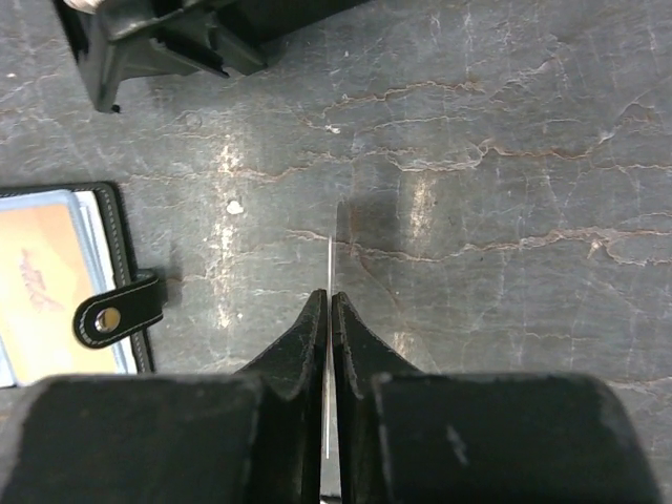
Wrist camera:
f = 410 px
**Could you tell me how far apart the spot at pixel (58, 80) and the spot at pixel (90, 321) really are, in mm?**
107 millimeters

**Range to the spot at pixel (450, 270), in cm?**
18.4 centimeters

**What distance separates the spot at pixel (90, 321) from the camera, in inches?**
6.2 inches

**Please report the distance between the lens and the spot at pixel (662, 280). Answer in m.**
0.177 meters

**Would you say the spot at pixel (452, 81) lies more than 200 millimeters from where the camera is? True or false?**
false

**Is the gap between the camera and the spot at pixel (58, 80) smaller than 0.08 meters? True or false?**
false

